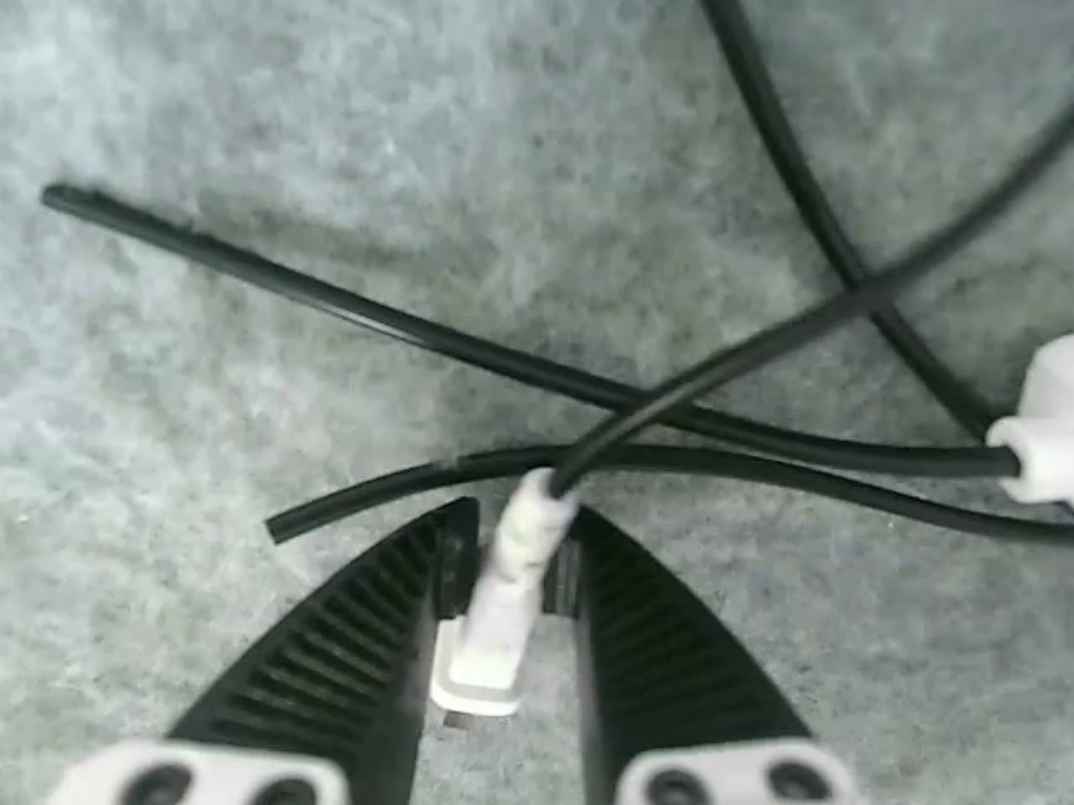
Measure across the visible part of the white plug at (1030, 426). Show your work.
Physical size: about 2.0 cm
Opposite edges: (1030, 363), (1030, 502)
Size in pixels = 502 - 363 = 139 px
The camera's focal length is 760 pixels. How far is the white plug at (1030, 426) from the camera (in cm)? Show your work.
Depth = focal length * physical size / size in pixels = 760 * 2.0 / 139 = 10.9 cm
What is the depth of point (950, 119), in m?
0.10
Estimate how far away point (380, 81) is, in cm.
9.9
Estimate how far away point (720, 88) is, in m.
0.10
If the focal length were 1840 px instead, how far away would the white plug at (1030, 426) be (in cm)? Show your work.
Depth = focal length * physical size / size in pixels = 1840 * 2.0 / 139 = 26.5 cm
